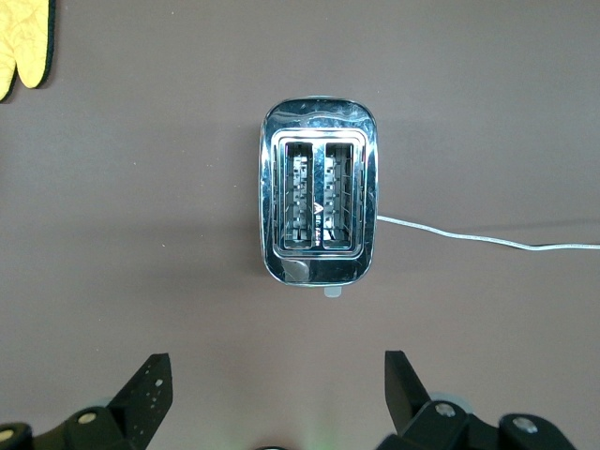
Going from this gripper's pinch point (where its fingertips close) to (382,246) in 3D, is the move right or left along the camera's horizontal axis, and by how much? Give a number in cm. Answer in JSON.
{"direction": "right", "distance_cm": 15.9}

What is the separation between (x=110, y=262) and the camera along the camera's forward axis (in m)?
0.671

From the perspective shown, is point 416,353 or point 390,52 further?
point 416,353

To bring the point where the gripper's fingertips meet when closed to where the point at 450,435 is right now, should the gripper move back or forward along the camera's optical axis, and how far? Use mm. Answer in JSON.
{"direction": "back", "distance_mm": 69}

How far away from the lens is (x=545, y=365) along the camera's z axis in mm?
706

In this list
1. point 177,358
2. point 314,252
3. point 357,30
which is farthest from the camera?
point 177,358

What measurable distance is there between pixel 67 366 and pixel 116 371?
95 millimetres

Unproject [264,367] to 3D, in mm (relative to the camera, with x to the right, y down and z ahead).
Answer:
(-73, 274, 705)

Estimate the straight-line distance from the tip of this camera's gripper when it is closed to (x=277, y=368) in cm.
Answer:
58.5

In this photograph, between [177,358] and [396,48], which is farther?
[177,358]

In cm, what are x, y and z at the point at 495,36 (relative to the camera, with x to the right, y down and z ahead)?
(32.9, -32.5, 61.2)

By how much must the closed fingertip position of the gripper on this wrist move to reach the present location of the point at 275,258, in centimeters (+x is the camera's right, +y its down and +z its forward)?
(-2.5, -1.7, 32.4)

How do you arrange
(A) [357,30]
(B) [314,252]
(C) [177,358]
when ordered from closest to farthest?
(B) [314,252] < (A) [357,30] < (C) [177,358]

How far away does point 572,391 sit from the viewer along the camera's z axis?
2.345ft

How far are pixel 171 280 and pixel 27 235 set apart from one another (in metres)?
0.273

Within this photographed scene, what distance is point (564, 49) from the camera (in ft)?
2.021

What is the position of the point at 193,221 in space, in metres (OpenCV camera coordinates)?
(-0.198, -0.009, 0.660)

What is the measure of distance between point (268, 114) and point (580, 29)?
1.870 feet

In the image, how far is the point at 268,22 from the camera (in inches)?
23.94

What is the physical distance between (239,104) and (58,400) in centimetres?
67.8

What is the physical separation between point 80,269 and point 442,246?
67.4 cm

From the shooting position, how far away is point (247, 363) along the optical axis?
2.309 feet

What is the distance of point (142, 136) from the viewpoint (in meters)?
0.636

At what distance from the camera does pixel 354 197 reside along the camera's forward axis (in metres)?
0.480

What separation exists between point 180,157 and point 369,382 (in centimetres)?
55.8

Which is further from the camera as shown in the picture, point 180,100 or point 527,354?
point 527,354

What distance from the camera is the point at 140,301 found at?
683mm
